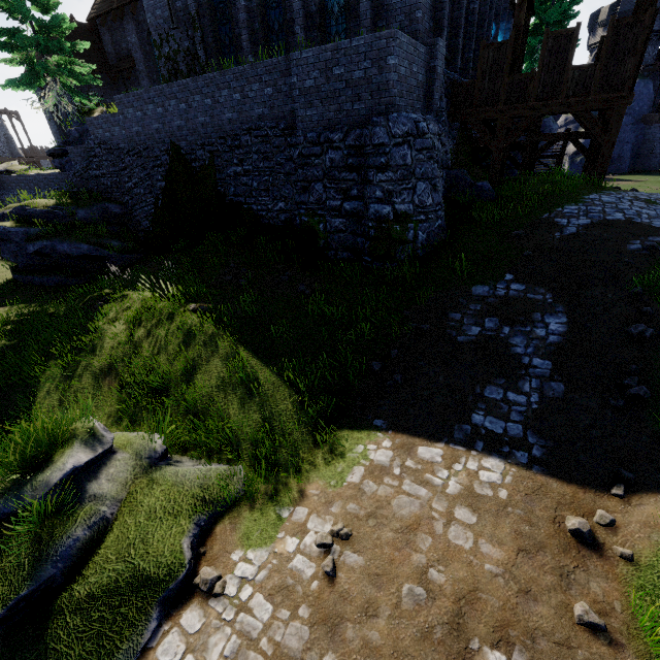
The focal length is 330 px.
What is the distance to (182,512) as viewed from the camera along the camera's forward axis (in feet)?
17.4

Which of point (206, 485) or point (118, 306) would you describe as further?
point (118, 306)

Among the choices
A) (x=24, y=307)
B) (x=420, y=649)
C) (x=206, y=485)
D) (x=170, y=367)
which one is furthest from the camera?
(x=24, y=307)

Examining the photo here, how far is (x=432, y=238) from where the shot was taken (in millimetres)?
10148

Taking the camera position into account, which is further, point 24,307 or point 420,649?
point 24,307

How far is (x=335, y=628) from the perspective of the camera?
157 inches

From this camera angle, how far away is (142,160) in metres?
15.9

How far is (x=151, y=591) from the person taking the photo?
4.39 metres

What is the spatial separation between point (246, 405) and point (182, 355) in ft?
7.64

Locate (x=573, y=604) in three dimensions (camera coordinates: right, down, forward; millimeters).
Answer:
(2873, 3237, 3887)

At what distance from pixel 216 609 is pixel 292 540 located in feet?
4.06

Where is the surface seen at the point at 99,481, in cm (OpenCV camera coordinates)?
(-371, 243, 532)

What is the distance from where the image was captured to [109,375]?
343 inches

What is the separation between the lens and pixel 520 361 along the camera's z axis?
22.0 ft

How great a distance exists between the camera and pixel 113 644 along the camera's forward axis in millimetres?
4027

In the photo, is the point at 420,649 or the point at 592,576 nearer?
the point at 420,649

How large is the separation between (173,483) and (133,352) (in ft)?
16.4

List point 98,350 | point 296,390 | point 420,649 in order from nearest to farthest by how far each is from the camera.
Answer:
point 420,649
point 296,390
point 98,350

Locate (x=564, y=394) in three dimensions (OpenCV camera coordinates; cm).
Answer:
(427, 117, 601)

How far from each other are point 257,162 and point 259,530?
1221 centimetres

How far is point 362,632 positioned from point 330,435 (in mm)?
3112

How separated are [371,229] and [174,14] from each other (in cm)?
1691

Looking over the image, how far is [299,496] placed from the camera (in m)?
5.67
